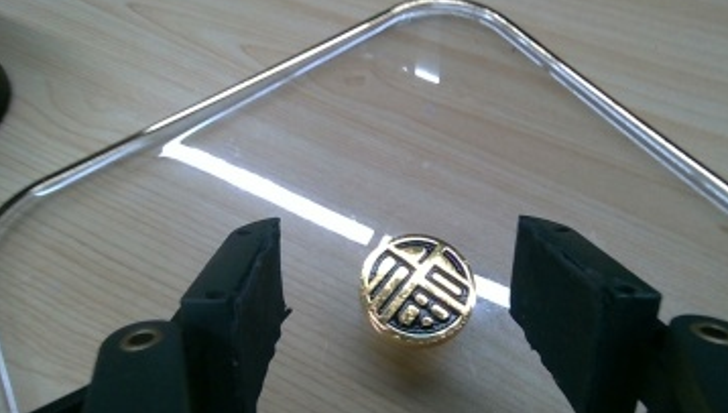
Input: please estimate depth for pixel (169, 411)
In centimeters, please. Answer in a sentence.
Output: Pixel (169, 411) is at a depth of 5.1 cm.
Input: camera to pixel (310, 112) distance pls
In centimeters, please. Answer in a sentence.
Output: Measured from the camera, pixel (310, 112) is 19.6 cm away.
Input: Which is closer: pixel (143, 314), pixel (21, 37)? Answer in a sentence.
Output: Between pixel (143, 314) and pixel (21, 37), the one that comes first in depth is pixel (143, 314).
Input: Check: pixel (350, 155) nearer than 40 cm to camera? Reply YES or NO.
Output: YES.
Input: What's the range from the camera to pixel (92, 173)? In centimeters, please. Answer in a sentence.
Output: From the viewpoint of this photo, pixel (92, 173) is 18.2 cm away.
